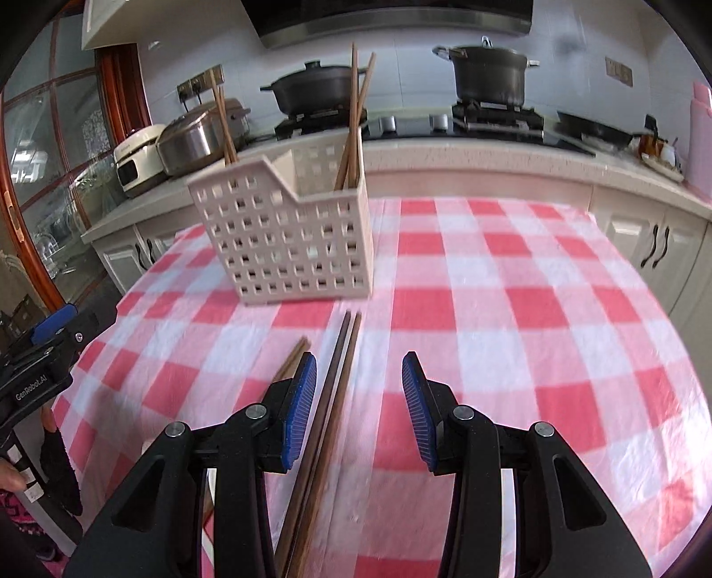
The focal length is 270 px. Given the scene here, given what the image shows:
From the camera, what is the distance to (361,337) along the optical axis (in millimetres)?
229

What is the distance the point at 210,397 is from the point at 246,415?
159 millimetres

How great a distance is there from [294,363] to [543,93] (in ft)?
3.850

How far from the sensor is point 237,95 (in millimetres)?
812

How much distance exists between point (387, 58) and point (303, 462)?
107.9 cm

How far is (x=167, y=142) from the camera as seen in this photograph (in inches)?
23.07

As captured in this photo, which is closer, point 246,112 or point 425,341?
point 425,341

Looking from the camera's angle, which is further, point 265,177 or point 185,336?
point 185,336

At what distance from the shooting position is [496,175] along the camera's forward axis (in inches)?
15.35

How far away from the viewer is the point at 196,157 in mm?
649

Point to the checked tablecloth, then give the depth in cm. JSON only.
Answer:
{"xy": [512, 311], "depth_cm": 22.3}

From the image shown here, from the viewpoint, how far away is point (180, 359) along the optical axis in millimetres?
235

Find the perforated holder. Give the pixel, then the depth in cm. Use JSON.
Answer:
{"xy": [285, 236], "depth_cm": 22.5}

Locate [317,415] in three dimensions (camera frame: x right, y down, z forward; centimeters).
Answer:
(-2.8, 8.5, 17.8)

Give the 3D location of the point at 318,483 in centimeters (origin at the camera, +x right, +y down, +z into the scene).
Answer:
(-2.4, 11.5, 13.7)

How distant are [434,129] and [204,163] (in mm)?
661

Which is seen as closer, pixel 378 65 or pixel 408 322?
pixel 408 322

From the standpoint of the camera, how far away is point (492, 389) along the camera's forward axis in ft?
0.563

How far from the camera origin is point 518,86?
432mm
